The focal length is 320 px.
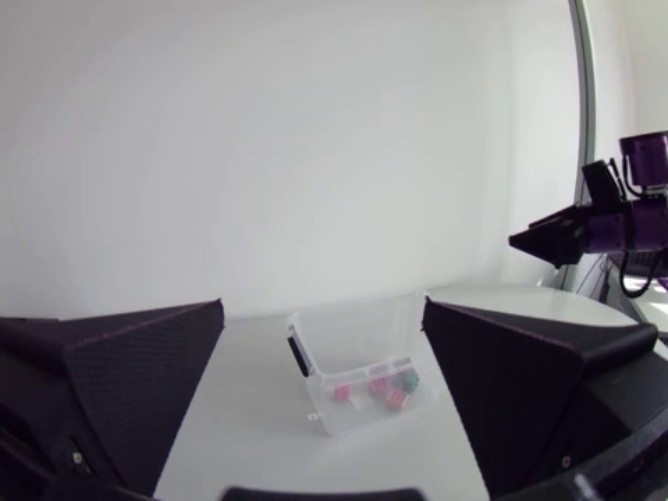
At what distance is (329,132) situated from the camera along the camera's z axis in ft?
2.453

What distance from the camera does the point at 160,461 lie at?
0.065m

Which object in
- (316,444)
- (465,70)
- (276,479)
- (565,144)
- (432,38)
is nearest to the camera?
(276,479)

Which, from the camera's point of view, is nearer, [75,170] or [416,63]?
[75,170]

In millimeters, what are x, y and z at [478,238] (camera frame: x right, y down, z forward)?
(499, -34, 1013)

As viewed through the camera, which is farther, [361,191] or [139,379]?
[361,191]

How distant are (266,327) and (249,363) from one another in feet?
0.496

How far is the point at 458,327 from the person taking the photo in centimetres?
9.0

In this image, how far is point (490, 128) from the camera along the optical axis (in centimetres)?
88.9

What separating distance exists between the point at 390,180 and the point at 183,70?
61.0cm

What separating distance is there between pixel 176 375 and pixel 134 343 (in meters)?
0.021

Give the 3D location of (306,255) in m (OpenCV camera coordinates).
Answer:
(-0.072, 0.013, 0.839)

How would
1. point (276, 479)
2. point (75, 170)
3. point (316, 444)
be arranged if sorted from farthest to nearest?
point (75, 170), point (316, 444), point (276, 479)

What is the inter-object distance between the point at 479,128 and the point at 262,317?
0.875m

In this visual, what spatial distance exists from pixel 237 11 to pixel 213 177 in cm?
42.3

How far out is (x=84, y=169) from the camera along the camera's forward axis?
1.906ft

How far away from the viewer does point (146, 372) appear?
64 millimetres

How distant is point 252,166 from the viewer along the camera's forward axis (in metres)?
0.719

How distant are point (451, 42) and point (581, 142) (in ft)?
1.803

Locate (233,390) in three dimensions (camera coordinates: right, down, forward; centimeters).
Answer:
(-20.2, 28.9, 57.7)

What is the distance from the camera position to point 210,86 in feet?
2.048

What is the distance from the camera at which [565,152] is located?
1.051 metres
